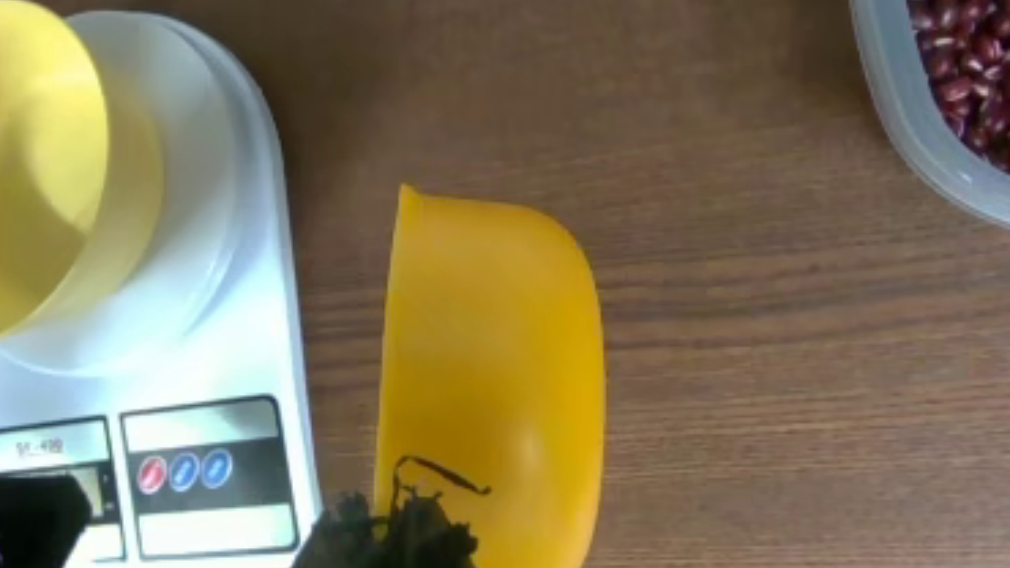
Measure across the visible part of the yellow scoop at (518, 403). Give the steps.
Actual size ~ 2.8 cm
Edges: (383, 395), (603, 409)
Apparent size = sqrt((603 - 383)**2 + (409 - 395)**2) = 220 px
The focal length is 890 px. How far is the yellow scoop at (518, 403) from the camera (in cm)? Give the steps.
Distance = focal length * actual size / apparent size = 890 * 2.8 / 220 = 11.3 cm
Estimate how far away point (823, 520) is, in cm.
26.8
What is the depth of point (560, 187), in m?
0.312
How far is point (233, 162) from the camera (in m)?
0.321
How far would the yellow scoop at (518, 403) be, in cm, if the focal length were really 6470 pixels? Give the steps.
Distance = focal length * actual size / apparent size = 6470 * 2.8 / 220 = 82.3 cm
